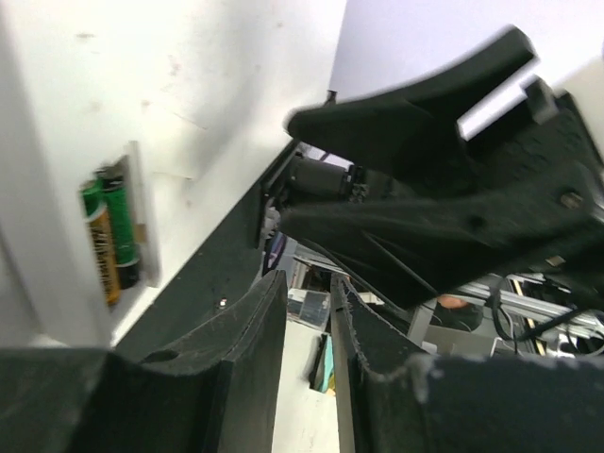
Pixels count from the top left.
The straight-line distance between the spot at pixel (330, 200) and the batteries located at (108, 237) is 12.9 in.
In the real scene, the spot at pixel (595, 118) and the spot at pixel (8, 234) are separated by 8.1 in, point to point.
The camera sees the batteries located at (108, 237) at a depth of 4.4 in.
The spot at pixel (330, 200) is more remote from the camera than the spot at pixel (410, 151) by 7.9 in.
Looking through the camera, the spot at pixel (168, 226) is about 7.7 in away.
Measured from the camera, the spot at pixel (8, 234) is 3.9 in away.
